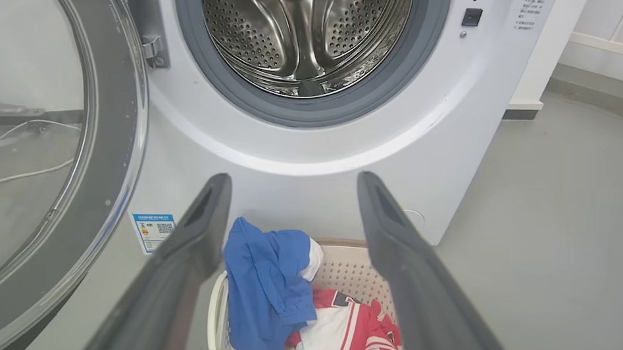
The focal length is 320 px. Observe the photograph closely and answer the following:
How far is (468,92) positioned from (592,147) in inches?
38.71

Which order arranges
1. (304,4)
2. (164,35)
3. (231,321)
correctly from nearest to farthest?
1. (164,35)
2. (231,321)
3. (304,4)

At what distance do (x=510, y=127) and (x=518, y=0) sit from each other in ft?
3.045

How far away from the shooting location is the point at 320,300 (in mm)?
532

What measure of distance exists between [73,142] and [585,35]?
6.684ft

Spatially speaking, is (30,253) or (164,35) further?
(164,35)

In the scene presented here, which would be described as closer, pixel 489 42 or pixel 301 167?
pixel 489 42

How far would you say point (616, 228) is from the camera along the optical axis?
0.817 meters

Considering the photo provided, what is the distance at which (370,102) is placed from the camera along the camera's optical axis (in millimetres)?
483

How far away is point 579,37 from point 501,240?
1368mm

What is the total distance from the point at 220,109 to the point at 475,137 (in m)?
0.402

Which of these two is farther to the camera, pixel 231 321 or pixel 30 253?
pixel 231 321

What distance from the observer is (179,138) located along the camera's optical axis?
18.38 inches

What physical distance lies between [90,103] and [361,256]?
1.442 ft

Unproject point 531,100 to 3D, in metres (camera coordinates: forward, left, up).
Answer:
(1.218, -0.826, 0.283)

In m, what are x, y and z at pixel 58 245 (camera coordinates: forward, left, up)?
(0.275, 0.223, -0.062)

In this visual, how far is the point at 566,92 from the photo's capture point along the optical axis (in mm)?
1486

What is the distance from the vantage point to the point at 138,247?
0.667 metres

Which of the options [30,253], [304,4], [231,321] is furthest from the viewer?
[304,4]

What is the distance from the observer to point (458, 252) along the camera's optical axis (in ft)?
2.415

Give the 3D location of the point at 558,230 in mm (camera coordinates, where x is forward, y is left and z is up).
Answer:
(806, -608, -138)

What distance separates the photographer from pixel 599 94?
1.421 metres

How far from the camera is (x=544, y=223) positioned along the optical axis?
821 mm
